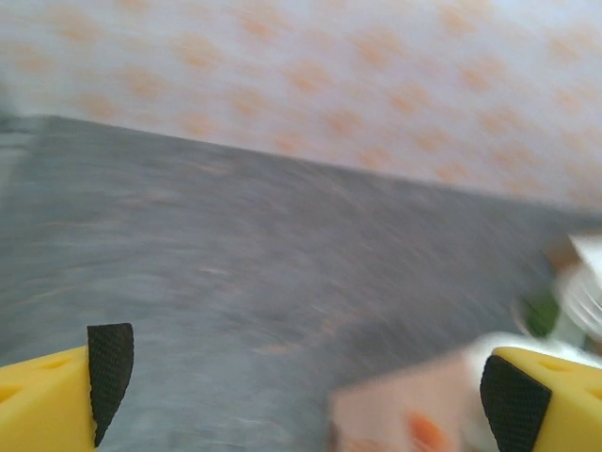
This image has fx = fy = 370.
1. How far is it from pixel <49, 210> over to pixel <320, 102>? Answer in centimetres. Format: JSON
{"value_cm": 39.3}
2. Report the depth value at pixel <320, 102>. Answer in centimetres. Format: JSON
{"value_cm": 51.7}
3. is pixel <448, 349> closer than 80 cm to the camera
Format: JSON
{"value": true}
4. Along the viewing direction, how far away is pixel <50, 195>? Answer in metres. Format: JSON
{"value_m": 0.496}
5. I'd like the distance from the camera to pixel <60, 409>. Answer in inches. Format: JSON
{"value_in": 2.9}
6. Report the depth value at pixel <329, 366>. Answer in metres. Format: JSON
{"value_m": 0.470}
